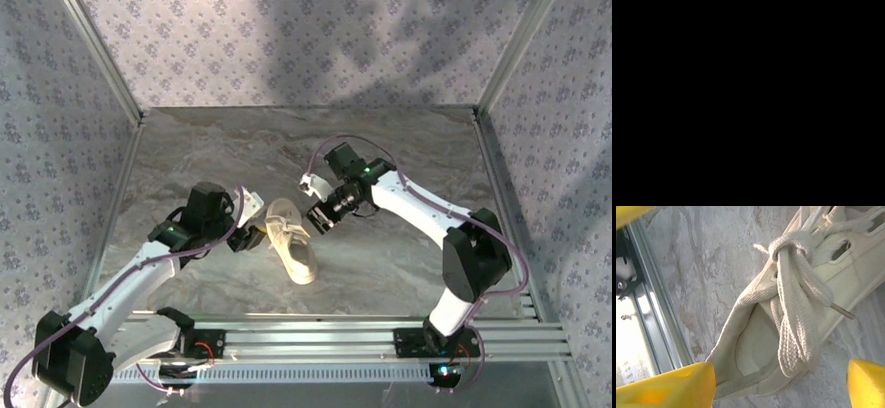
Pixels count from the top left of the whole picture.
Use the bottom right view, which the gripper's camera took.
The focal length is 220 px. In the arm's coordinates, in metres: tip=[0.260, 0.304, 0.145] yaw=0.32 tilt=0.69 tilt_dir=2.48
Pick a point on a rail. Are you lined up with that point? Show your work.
Rail: at (647, 310)
Going straight down, the gripper lands at: (792, 364)
Gap right in the picture ~ -0.282 m
Gap up in the picture ~ 0.033 m
Picture right, in the arm's axes = (cos(yaw), sin(yaw)) = (cos(0.32), sin(0.32)) = (0.949, 0.315)
Picture up, in the arm's axes = (-sin(yaw), cos(yaw)) = (-0.315, 0.949)
Move = gap right * picture right + gap up * picture up = -0.282 * (0.949, 0.315) + 0.033 * (-0.315, 0.949) = (-0.278, -0.058) m
Goal = tip + move = (0.260, 0.304) + (-0.278, -0.058) = (-0.018, 0.246) m
Distance to move = sqrt((-0.278)**2 + (-0.058)**2) = 0.284 m
Lined up (within 0.02 m)? 0.284 >= 0.02, so no
